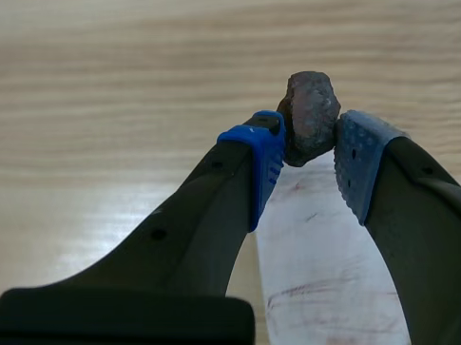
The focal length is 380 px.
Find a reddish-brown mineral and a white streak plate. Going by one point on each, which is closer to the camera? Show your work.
Reddish-brown mineral: at (309, 118), depth: about 14.3 cm
White streak plate: at (327, 268), depth: about 16.6 cm
Compare the depths: 14.3 < 16.6
Closer to the camera: reddish-brown mineral
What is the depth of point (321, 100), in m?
0.142
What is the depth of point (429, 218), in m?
0.095
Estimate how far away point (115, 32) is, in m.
0.176
